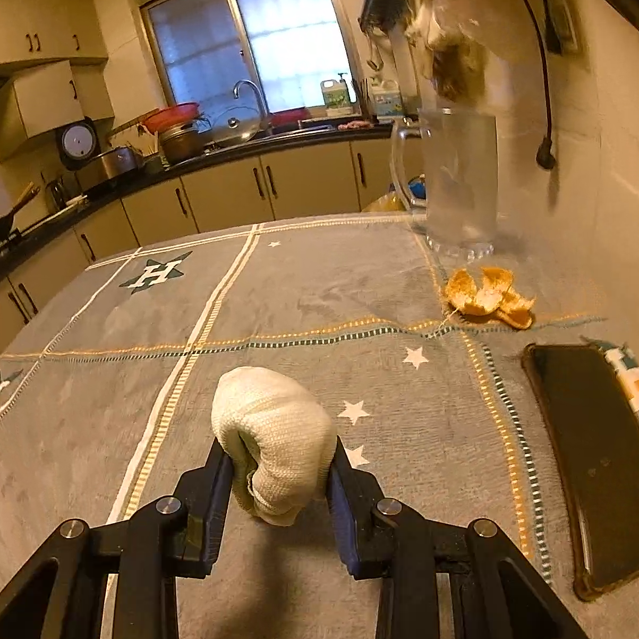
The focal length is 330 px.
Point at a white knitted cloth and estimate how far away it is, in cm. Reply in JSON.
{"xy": [279, 436], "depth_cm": 9.0}
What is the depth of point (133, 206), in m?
1.360
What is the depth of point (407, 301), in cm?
23.8
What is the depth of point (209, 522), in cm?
7.4
